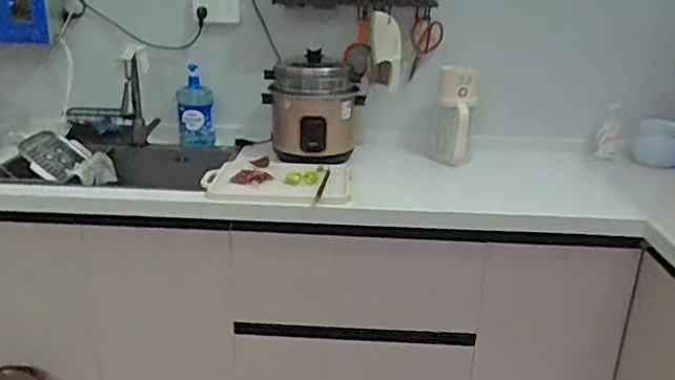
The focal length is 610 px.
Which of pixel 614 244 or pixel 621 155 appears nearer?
pixel 614 244

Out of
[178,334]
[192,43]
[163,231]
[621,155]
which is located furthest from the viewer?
[621,155]

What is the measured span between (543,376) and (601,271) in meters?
0.37

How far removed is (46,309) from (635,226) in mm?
1549

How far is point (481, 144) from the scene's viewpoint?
2.01 meters

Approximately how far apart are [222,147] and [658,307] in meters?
1.32

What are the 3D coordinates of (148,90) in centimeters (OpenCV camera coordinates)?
(-55.1, -29.0, 177.3)

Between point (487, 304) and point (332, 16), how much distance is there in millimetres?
885

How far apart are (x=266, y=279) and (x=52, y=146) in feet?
2.43

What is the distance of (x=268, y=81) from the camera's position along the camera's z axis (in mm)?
1671

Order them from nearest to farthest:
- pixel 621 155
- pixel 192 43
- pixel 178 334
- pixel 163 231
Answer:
pixel 163 231, pixel 178 334, pixel 192 43, pixel 621 155

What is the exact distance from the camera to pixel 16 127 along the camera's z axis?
6.226ft

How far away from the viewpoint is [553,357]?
1732mm

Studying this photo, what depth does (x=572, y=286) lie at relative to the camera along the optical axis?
1626mm

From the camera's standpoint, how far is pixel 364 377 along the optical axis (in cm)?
172.9

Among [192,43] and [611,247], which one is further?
[192,43]

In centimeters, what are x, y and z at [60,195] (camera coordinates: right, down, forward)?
(-68.2, 1.4, 149.3)

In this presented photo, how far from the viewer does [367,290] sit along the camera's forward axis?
1.57m

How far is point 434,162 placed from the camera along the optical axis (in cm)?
193.4

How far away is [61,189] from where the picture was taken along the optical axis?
149.0 cm

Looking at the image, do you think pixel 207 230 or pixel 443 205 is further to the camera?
pixel 443 205

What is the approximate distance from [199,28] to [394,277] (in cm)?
92.9

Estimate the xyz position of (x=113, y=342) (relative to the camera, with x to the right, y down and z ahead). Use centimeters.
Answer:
(-61.6, 42.0, 166.7)
